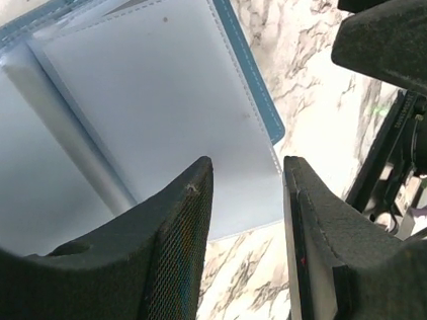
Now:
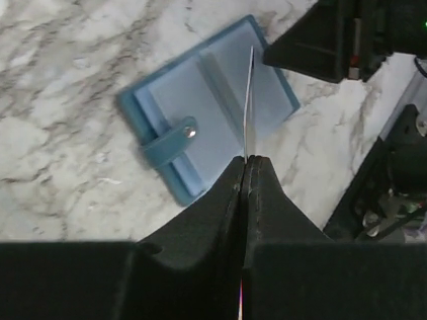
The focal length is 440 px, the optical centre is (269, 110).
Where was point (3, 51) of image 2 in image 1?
out of view
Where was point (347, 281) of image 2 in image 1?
on the gripper
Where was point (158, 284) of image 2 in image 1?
on the gripper
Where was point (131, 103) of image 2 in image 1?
out of view
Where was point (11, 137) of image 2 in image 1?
out of view
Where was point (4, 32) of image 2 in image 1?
out of view
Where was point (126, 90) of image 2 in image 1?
out of view
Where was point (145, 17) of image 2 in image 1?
out of view
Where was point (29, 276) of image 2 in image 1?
on the gripper
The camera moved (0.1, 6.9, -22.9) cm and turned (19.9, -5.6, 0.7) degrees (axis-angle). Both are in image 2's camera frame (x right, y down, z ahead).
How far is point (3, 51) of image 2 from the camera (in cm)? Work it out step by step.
Match in image 1: out of view, so can't triangulate
Depth ≈ 27.5 cm
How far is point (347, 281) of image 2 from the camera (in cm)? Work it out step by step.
Match in image 1: it moves with the camera, so can't triangulate
Depth ≈ 3.2 cm
